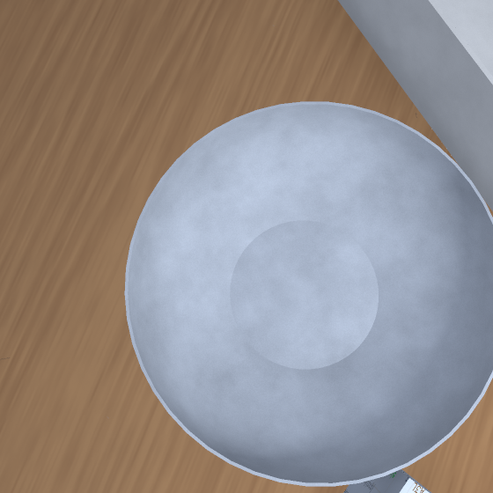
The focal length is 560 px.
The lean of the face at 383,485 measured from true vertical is 0°.
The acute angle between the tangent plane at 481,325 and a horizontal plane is 73°.
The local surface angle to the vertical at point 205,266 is 61°.
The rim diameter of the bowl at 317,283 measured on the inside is 246 millimeters.
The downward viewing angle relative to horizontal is 81°.
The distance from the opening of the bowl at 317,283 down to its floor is 83 millimeters.
